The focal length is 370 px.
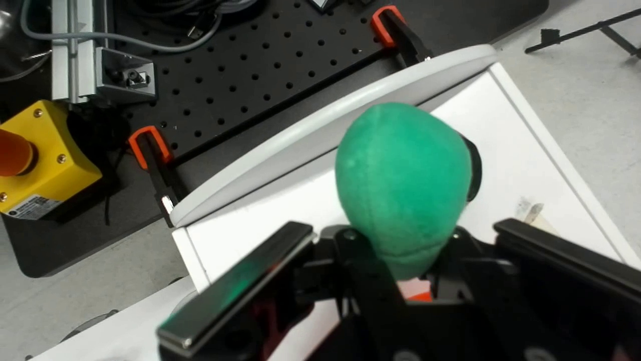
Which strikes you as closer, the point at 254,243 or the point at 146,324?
the point at 254,243

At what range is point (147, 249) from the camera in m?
1.070

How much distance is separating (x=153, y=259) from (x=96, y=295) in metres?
0.183

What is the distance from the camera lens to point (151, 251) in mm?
1068

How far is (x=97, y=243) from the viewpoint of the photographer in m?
0.351

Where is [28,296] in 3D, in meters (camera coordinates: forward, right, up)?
(1.046, -0.827, -0.330)

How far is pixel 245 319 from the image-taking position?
0.089m

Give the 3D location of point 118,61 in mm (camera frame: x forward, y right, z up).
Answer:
(355, -194, 114)

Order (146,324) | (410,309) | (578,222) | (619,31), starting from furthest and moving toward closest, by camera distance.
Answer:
(619,31), (146,324), (578,222), (410,309)

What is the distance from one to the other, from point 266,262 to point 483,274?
0.200 ft

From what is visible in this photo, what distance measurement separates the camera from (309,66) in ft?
1.218

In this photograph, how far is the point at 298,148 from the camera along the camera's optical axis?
21.7 cm

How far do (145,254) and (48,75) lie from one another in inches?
30.86

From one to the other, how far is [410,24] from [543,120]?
0.948 meters

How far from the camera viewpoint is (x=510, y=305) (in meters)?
0.087

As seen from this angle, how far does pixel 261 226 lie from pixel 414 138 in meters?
0.146

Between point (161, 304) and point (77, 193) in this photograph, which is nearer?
point (77, 193)

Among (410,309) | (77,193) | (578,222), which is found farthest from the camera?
(77,193)

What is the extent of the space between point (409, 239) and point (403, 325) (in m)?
0.046

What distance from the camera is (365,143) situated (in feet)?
0.414

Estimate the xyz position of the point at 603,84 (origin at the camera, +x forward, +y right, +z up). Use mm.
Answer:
(1149, 886, 299)

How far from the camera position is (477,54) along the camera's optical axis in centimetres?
23.5

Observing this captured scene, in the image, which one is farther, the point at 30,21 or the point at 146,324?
the point at 146,324
